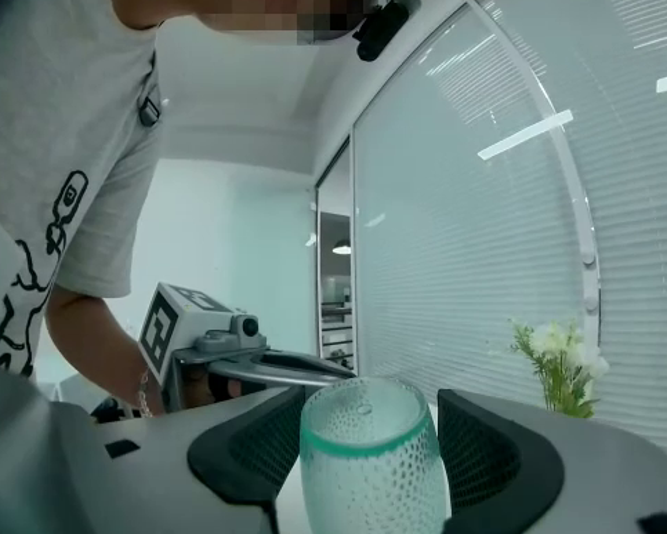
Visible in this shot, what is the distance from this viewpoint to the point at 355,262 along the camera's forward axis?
125.4cm

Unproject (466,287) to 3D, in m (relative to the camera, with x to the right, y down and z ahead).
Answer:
(0.409, 0.060, 0.565)

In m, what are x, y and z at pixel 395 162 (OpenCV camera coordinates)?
(0.282, -0.510, 0.927)

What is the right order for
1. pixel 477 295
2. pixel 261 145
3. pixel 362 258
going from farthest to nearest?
pixel 261 145, pixel 362 258, pixel 477 295

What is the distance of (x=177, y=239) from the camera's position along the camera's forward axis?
175.7cm

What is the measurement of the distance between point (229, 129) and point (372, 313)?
8.052 feet

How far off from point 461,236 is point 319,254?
1.678m

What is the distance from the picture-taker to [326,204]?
227.8cm

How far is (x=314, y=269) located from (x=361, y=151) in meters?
1.230

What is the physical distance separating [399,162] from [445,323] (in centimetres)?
74.4

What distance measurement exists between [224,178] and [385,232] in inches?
71.18

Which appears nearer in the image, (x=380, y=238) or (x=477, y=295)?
(x=477, y=295)

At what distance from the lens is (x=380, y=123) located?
1059 millimetres

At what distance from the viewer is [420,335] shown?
0.735 metres

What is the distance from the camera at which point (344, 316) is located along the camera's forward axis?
2.203 metres

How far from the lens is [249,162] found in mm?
2073

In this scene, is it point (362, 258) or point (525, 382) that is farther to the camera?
point (362, 258)

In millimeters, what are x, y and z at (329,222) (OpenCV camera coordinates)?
(-50, -480, 2279)

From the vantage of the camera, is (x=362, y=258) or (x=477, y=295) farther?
(x=362, y=258)

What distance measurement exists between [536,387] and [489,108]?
2.756 feet

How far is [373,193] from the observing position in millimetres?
1096

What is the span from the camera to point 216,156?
1966mm

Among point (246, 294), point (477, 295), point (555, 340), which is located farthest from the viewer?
point (246, 294)
